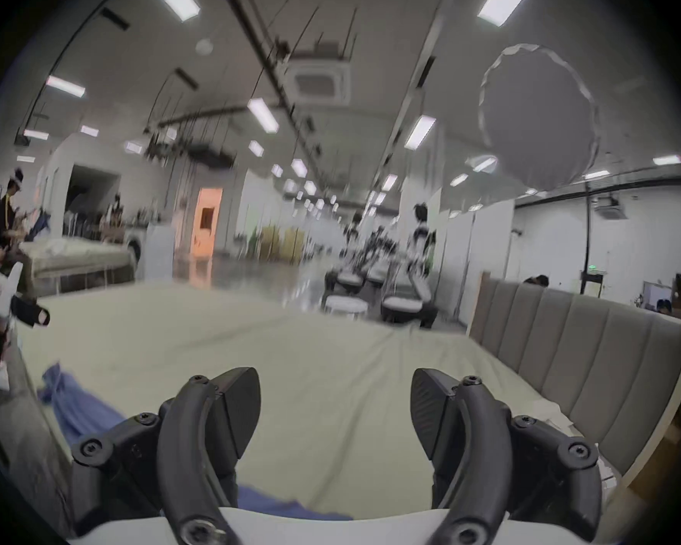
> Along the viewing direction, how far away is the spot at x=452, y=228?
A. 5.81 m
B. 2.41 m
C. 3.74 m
C. 3.74 m
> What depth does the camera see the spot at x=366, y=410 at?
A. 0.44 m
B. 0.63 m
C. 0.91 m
A. 0.44 m
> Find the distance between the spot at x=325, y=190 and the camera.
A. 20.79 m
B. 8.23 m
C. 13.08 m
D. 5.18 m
B. 8.23 m
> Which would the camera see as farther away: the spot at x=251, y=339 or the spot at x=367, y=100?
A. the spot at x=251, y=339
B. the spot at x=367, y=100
B. the spot at x=367, y=100
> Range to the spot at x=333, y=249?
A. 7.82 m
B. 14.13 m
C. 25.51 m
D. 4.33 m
A. 7.82 m
